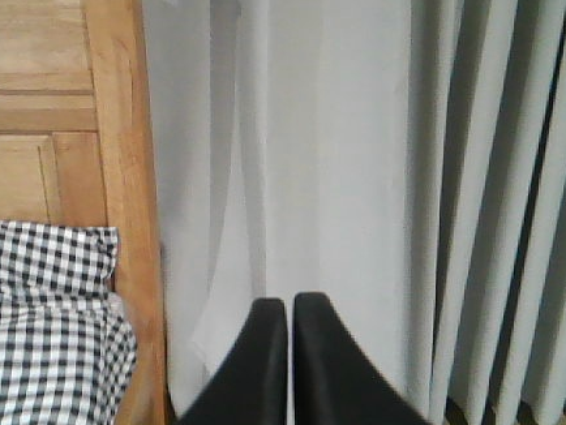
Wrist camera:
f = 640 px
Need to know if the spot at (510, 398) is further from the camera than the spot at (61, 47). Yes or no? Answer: yes
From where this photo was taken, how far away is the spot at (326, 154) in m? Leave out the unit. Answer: 0.994
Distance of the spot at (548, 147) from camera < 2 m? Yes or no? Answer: yes
